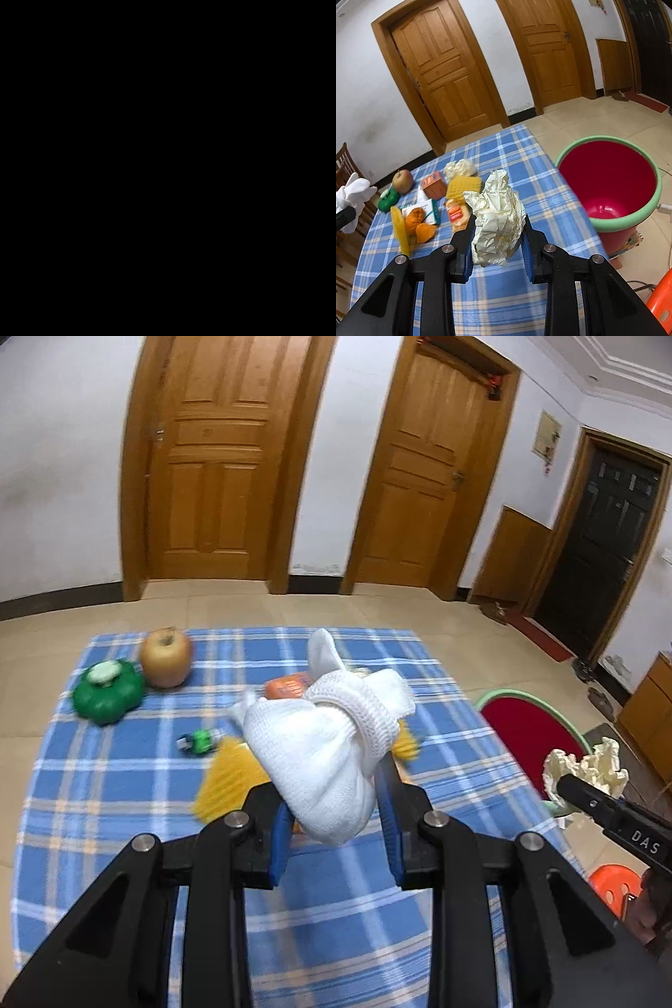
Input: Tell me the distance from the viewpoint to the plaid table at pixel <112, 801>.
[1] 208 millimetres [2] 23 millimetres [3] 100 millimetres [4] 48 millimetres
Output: [1]
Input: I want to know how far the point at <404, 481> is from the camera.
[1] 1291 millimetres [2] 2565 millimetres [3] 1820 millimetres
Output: [3]
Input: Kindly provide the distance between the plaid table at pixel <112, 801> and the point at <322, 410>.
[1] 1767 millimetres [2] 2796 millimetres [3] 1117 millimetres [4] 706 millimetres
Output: [1]
